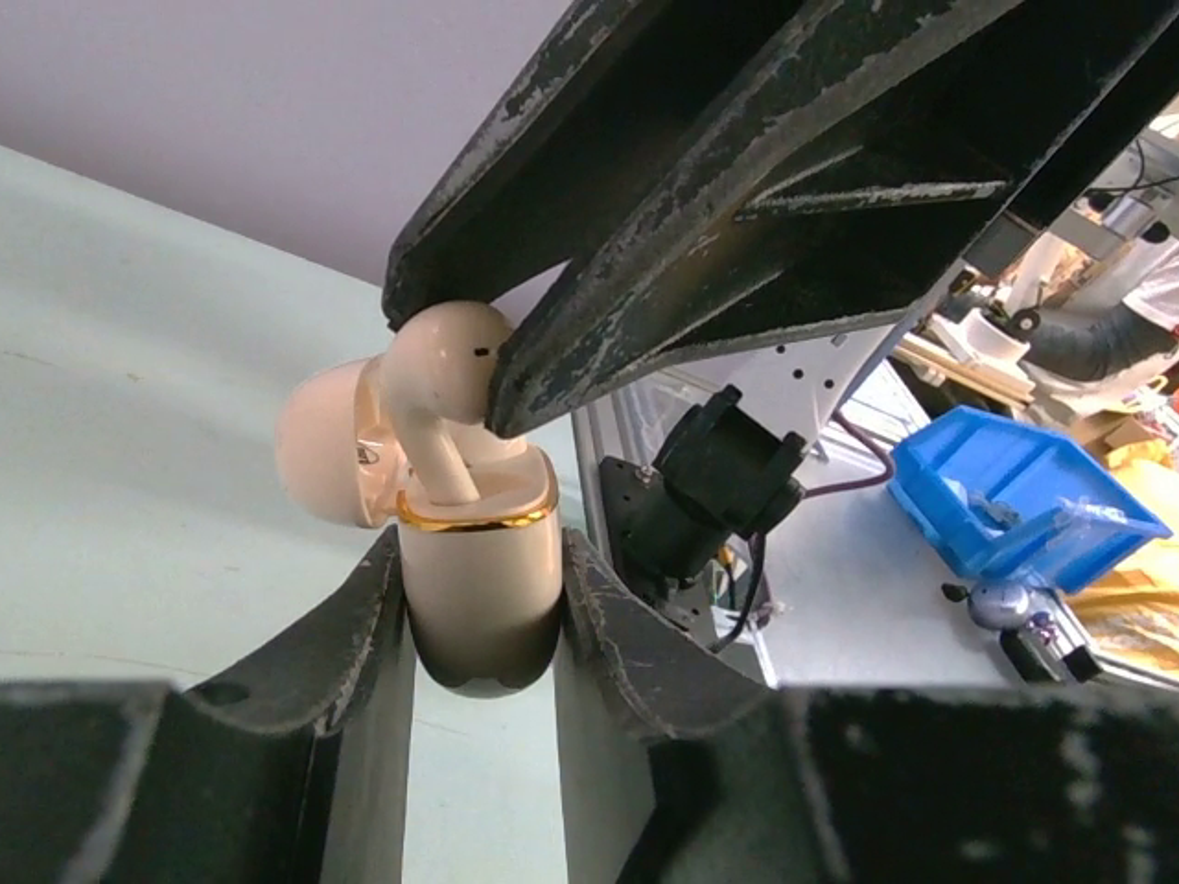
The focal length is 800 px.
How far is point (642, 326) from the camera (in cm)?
9.6
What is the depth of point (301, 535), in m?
0.47
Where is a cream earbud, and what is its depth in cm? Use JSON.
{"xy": [476, 496], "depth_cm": 10.4}
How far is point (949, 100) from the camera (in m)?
0.11
